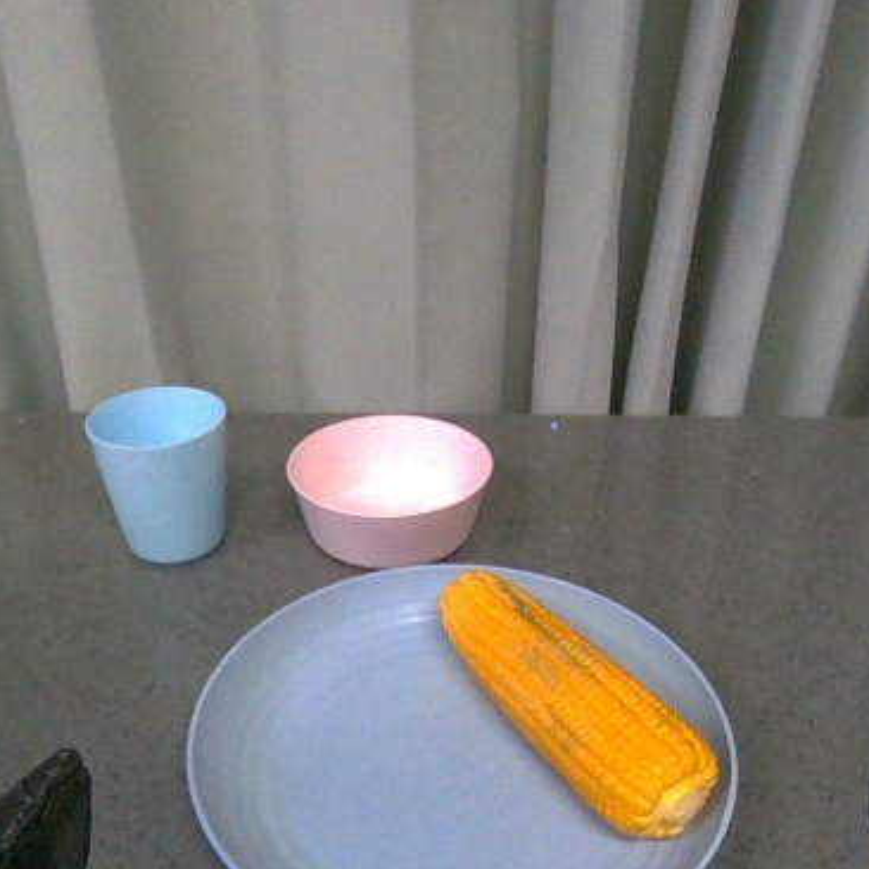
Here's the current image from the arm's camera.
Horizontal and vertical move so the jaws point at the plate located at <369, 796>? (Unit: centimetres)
2.1cm to the left, 21.4cm down

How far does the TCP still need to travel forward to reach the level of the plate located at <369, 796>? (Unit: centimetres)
21.7cm

